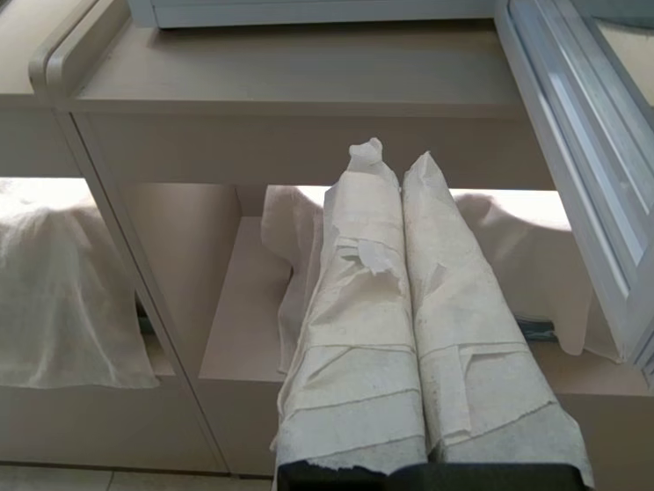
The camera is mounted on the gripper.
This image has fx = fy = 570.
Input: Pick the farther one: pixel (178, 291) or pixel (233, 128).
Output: pixel (178, 291)
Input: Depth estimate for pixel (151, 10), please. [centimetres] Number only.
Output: 53.8
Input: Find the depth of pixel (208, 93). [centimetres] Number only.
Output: 49.2
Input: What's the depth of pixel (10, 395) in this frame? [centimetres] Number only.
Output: 95.1
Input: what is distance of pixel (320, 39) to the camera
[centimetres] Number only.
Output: 54.4
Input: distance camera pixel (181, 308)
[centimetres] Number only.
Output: 79.5
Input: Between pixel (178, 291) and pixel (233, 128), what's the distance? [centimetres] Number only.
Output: 34.2
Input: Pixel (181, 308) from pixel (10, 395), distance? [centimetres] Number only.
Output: 38.4
